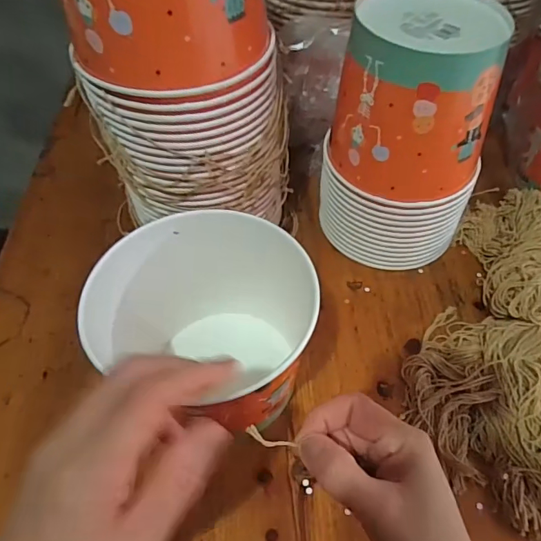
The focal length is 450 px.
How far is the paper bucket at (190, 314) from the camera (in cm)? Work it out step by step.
Opposite edges: (93, 267), (300, 361)
True size ≈ 18.8 cm
Size in the image = sqrt((300 - 93)^2 + (361 - 267)^2) = 227 px
Depth = focal length * true size / size in the image = 450 * 18.8 / 227 = 37.3 cm
